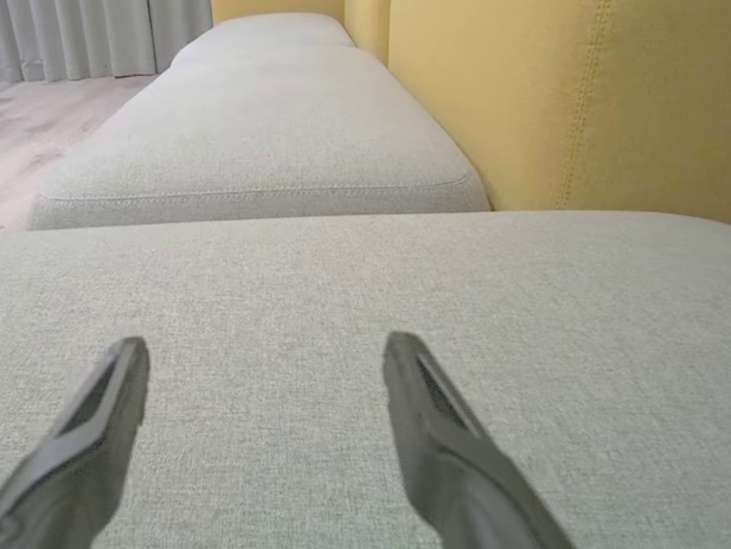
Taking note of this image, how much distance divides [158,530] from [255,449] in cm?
5.1

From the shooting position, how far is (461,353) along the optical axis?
0.988 feet

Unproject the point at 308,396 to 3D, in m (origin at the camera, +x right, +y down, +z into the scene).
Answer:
(-0.026, 0.056, 0.264)

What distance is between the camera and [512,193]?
2.355ft

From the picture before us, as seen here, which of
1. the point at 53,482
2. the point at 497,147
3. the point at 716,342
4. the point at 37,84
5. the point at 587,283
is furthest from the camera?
the point at 37,84

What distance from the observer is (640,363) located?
1.006 ft

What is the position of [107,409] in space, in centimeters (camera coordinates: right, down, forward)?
(-4.0, 2.1, 8.4)

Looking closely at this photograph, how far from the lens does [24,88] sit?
3.305 m

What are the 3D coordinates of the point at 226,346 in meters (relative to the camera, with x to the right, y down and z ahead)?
(-0.071, 0.037, 0.292)

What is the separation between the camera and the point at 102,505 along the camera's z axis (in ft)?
0.252

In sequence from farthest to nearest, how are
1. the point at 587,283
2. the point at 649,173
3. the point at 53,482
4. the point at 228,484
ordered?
the point at 649,173 > the point at 587,283 > the point at 228,484 > the point at 53,482

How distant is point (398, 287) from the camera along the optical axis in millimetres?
360

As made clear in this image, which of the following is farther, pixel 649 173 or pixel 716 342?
pixel 649 173

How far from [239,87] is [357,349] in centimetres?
83.0

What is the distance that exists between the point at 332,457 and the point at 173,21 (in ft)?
12.636

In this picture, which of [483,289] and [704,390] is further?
[483,289]

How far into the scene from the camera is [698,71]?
1.931 feet

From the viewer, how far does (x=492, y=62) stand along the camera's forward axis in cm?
78.9

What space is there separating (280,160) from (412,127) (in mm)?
218

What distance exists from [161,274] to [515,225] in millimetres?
263

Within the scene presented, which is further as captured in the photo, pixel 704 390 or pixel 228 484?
pixel 704 390

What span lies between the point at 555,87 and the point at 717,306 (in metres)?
0.336

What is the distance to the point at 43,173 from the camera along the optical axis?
1812mm
